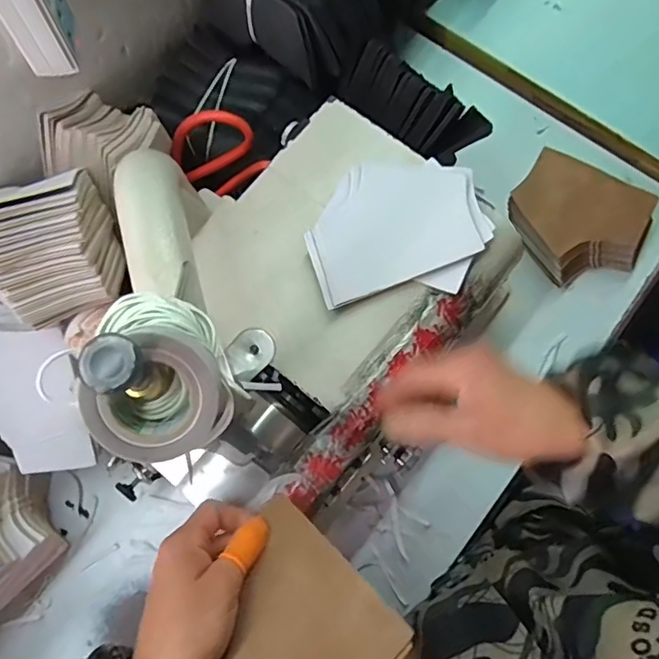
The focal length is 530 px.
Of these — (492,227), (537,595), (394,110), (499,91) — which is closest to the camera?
(537,595)

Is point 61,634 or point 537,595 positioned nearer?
point 537,595

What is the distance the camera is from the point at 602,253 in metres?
0.553

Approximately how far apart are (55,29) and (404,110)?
0.286m

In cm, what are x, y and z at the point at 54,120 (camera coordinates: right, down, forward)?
(-23.4, -17.6, 45.6)

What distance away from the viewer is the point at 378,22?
554 mm

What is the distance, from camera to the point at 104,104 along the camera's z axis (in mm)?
508

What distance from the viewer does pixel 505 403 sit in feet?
1.100

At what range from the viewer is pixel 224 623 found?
1.018ft

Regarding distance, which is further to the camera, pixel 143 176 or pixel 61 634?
pixel 61 634

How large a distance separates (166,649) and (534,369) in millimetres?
444

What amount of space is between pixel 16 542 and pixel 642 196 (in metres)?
0.688

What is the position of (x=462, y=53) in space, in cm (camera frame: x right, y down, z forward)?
(16.0, -33.1, 65.3)

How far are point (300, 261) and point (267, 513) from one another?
206 millimetres

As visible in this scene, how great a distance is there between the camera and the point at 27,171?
1.648 ft

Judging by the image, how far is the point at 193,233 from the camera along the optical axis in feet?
1.465

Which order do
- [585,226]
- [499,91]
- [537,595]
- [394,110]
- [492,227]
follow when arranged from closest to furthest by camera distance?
[537,595], [492,227], [394,110], [585,226], [499,91]

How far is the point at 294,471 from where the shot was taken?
402 mm

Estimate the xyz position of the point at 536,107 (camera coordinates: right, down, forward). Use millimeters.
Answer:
(241, -257, 631)

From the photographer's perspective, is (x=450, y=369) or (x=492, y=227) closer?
(x=450, y=369)

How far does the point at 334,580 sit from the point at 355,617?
0.026 meters

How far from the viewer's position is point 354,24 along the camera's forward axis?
508 millimetres

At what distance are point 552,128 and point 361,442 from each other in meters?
0.454
